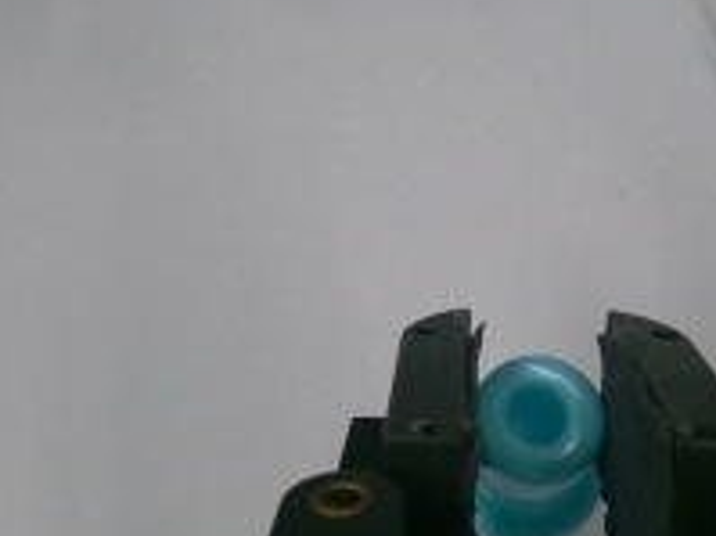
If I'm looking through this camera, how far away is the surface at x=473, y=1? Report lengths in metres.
Looks like 0.227 m.

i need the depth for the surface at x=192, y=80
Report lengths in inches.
Roughly 9.5 in from the viewpoint.

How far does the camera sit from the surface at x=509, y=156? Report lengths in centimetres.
19.5 cm from the camera.

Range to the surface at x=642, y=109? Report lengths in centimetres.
It's roughly 19.1 cm from the lens.

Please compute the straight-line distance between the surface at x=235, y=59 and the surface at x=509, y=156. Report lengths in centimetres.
That's roughly 9.2 cm.

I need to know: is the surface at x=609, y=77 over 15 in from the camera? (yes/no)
No

